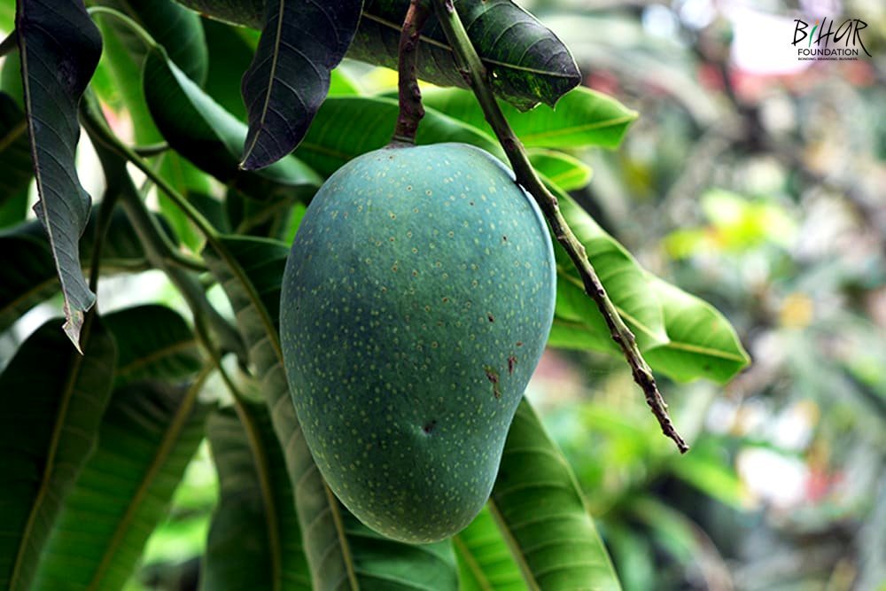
**Question:** Please compute the straight-line distance between the green mango seen at (415, 331) and the green leaf seen at (547, 124).
**Answer:** 0.194 m

**Question:** How much jaw opening does the green mango seen at (415, 331) require?
**Answer:** Close to 0.072 m.

**Question:** how long the green mango seen at (415, 331) is?
**Answer:** I'd guess 0.106 m.

**Question:** For this photo, is the green leaf seen at (547, 124) or the green mango seen at (415, 331) closer to the camera?
**Answer:** That's the green mango.

